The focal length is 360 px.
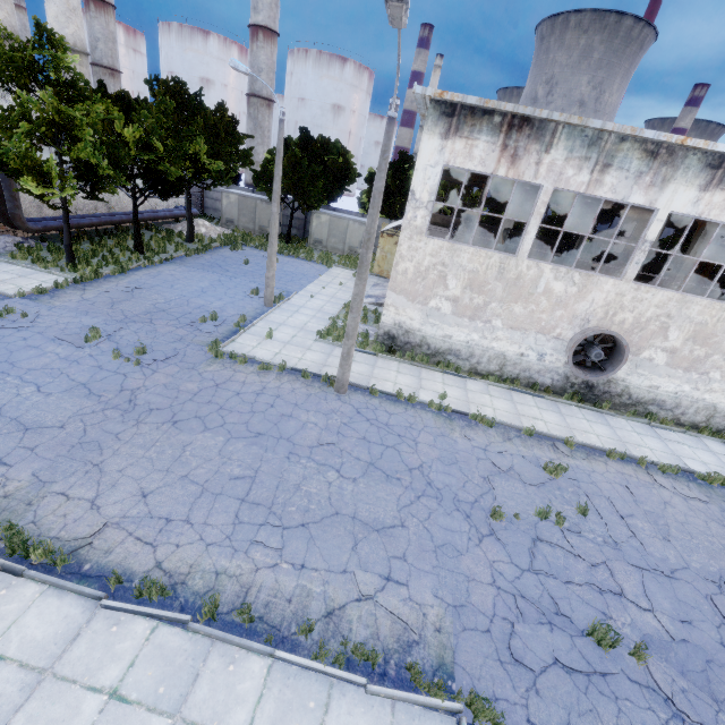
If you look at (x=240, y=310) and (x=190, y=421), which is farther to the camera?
(x=240, y=310)

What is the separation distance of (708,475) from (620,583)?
24.6 feet

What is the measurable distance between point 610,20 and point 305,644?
357 feet

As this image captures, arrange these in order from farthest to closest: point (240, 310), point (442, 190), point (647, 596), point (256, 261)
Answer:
point (442, 190), point (256, 261), point (240, 310), point (647, 596)

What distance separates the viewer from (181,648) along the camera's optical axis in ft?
18.9

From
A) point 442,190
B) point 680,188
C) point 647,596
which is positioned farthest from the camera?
point 442,190

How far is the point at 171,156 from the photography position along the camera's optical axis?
21031 millimetres

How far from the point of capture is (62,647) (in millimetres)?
5477

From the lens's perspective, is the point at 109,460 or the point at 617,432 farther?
the point at 617,432

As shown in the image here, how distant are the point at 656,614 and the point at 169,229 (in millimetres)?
35521

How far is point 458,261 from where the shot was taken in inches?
584

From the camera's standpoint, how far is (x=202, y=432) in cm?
1012

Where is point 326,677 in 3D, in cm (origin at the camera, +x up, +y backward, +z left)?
(-502, -577, 57)

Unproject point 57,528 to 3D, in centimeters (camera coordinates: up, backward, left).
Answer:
(-322, -704, 593)

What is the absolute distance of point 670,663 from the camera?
274 inches

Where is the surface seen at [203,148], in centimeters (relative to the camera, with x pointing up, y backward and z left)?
(1235, -2097, 921)

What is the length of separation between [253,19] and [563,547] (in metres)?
93.9

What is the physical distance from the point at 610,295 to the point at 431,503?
37.3 ft

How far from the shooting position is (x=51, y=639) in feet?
18.1

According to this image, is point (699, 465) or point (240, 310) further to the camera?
point (240, 310)

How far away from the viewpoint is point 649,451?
539 inches

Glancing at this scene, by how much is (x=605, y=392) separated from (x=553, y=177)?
938 centimetres

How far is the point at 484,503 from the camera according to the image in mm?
9742
